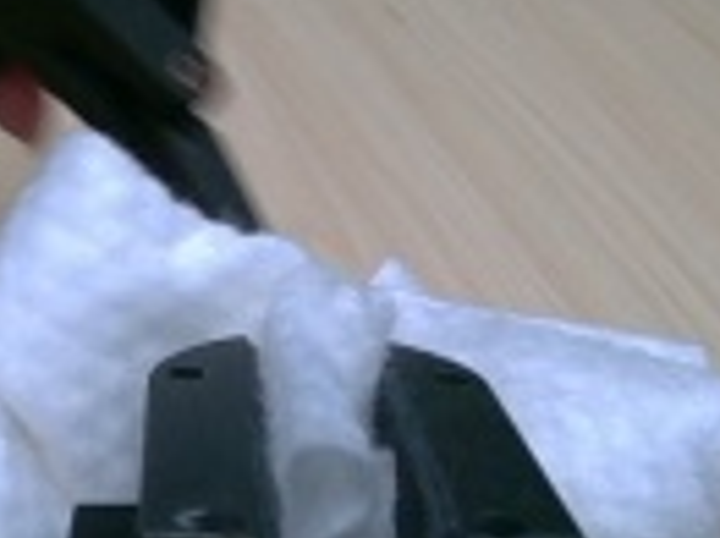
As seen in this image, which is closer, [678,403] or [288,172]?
[678,403]

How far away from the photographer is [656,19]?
52.5cm

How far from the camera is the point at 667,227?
1.356 ft

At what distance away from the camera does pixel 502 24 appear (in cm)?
47.8

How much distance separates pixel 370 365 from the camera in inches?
4.15

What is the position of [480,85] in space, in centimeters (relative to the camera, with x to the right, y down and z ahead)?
(4.1, -6.4, 43.8)

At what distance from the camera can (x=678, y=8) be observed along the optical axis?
1.774 feet

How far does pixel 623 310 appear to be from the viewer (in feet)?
1.220

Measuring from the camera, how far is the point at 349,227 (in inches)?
13.98

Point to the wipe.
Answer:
(13, 447)

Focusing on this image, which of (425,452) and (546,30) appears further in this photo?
(546,30)

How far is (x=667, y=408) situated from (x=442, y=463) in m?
0.037

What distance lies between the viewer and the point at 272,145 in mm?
371

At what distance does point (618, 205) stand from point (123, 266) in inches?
12.63

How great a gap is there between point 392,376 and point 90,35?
0.273ft

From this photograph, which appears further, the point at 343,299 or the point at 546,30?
the point at 546,30

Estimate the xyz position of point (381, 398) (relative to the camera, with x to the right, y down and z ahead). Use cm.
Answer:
(0.2, 1.1, 10.0)

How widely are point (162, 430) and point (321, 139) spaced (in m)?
0.303
